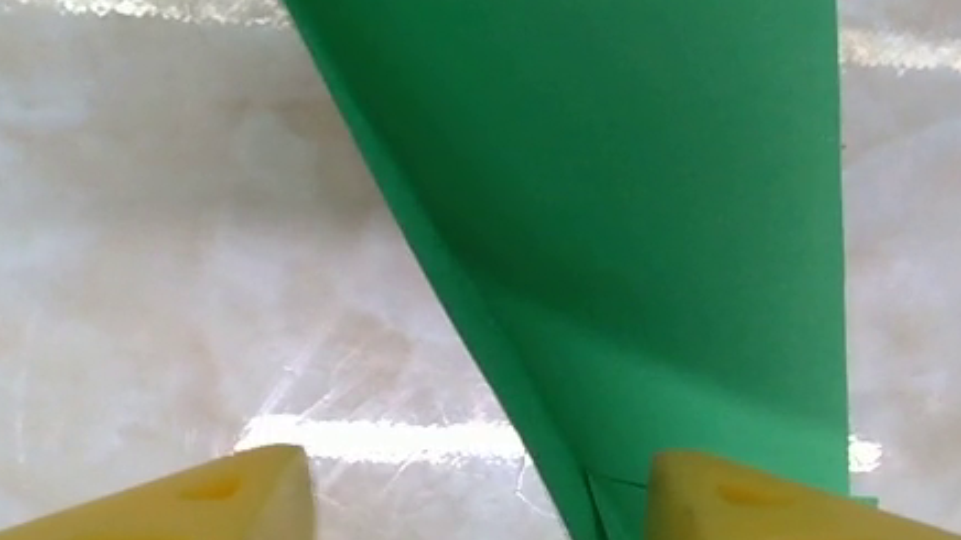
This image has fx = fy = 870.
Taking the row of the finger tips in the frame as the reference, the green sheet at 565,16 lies above it.
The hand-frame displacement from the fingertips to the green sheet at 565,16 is 11 mm right, 38 mm up and 50 mm forward.
